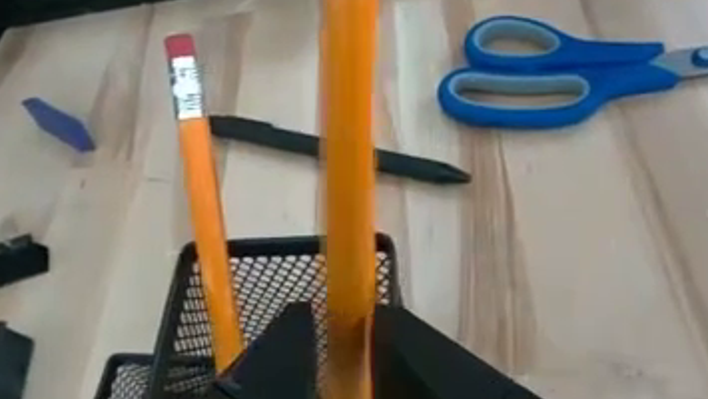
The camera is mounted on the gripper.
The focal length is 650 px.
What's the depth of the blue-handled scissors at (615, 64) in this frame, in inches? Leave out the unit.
12.1
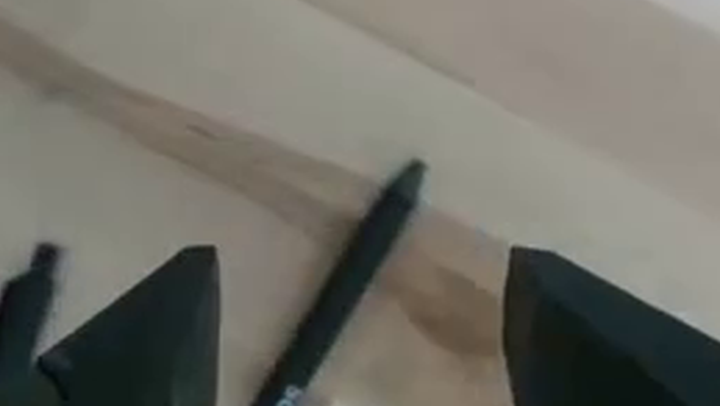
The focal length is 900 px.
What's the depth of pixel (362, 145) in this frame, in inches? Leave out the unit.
9.5
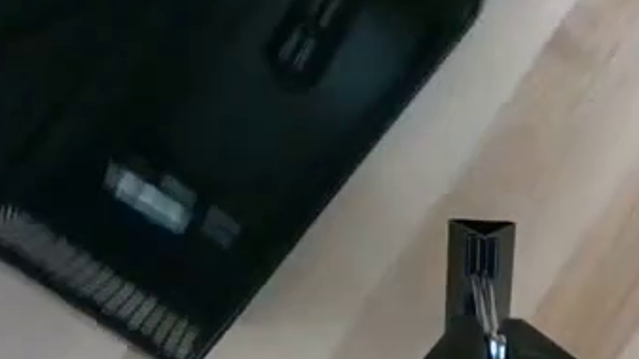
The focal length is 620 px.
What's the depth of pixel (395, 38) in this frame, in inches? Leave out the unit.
6.6
